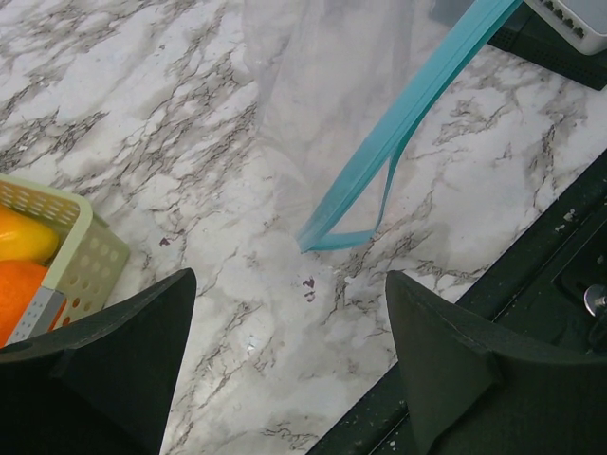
the point at (461,350) observed depth:
7.8cm
distance camera to the point at (440,196):
34.2cm
the point at (283,28) behind the point at (198,205) (depth):
8.4cm
the point at (418,370) vs the point at (268,276) nearer camera:
The point at (418,370)
the point at (547,291) depth (from camera):
30.6cm
Euclidean distance the point at (198,205) to the point at (547,291):
31.3cm
